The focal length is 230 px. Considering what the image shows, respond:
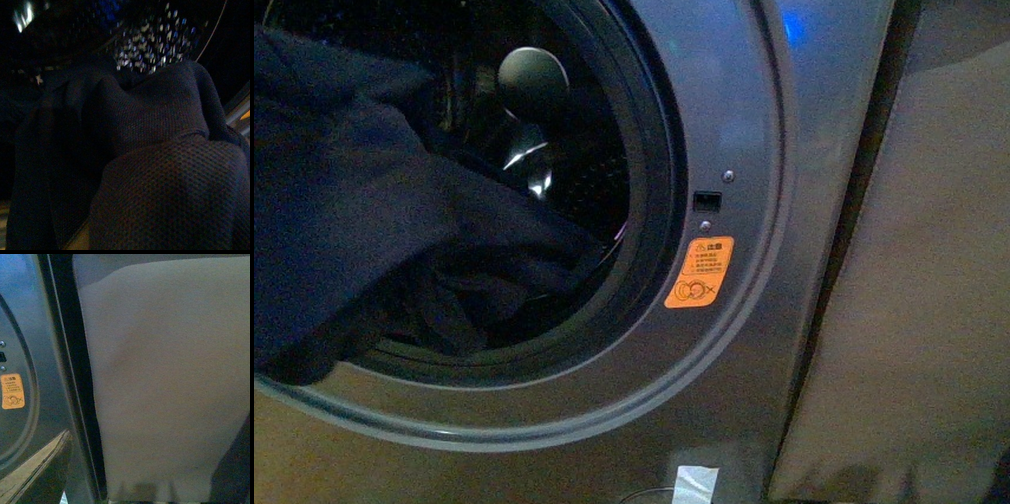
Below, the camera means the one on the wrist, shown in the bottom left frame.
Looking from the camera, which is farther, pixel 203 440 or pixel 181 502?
pixel 181 502

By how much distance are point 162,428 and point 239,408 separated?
132 millimetres

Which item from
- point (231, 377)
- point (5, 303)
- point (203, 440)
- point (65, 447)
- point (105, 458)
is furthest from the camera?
point (105, 458)

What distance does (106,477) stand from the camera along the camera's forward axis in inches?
19.54

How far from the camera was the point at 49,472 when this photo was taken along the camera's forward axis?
90 millimetres

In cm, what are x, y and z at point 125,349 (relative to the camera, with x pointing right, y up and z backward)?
(0.1, 4.2, -32.5)

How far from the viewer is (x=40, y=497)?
0.09 meters

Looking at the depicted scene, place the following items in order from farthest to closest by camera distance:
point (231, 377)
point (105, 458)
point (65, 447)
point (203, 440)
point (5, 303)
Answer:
point (105, 458)
point (203, 440)
point (231, 377)
point (5, 303)
point (65, 447)

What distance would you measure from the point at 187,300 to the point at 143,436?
24.4 centimetres

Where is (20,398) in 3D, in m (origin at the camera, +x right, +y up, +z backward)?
(-0.160, -0.031, -0.365)

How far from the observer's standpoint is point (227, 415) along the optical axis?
36.6 cm

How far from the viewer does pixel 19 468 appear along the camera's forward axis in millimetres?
72

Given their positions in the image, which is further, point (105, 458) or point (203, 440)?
point (105, 458)

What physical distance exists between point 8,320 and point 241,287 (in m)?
0.29

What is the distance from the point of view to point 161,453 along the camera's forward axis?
430mm

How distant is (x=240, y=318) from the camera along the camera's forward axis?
28.4 centimetres

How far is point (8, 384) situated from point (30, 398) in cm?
3.7

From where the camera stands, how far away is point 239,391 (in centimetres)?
34.0

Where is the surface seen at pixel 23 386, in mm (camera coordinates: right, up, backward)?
(-150, -12, -353)

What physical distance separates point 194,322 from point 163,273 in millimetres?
72

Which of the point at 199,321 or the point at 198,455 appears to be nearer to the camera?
the point at 199,321

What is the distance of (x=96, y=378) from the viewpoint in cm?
36.0
